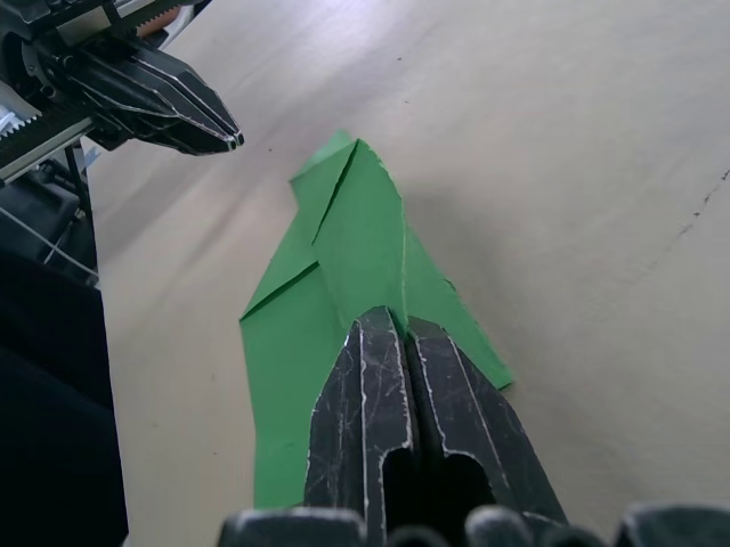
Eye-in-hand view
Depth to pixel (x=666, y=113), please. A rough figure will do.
Around 12 cm

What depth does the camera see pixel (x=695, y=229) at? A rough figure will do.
Around 10 cm

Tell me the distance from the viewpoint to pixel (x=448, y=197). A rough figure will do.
Around 15 cm

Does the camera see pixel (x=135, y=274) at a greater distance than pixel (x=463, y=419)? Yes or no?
Yes

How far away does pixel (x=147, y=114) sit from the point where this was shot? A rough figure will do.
Around 15 cm

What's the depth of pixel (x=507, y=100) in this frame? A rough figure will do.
Around 16 cm

